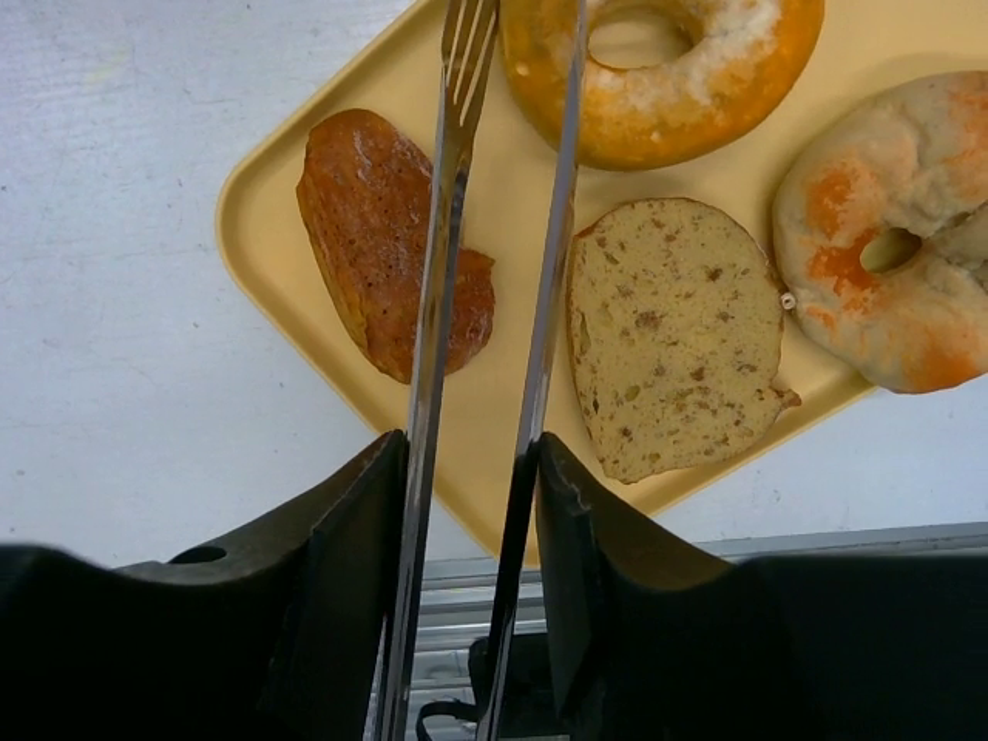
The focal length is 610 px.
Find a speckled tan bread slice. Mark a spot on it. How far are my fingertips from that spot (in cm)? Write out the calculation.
Where the fingertips would meet: pixel (468, 447), depth: about 14.9 cm
Speckled tan bread slice: pixel (673, 292), depth: about 22.2 cm
Forward = object depth - fingertip depth = 22.2 - 14.9 = 7.3 cm
Right of the fingertips: about 7.2 cm
Down from the fingertips: about -4.9 cm
Distance = sqrt(forward^2 + right^2 + down^2) = sqrt(7.3^2 + 7.2^2 + (-4.9)^2) = 11.4 cm
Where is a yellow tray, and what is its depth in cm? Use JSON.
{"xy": [876, 45], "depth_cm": 20.8}
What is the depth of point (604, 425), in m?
0.243
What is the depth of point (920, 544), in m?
0.304
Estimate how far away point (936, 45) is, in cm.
20.8
